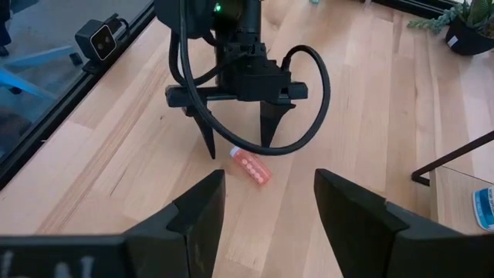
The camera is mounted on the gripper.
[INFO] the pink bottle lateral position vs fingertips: left: 7 millimeters
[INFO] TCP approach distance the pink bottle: 228 millimeters
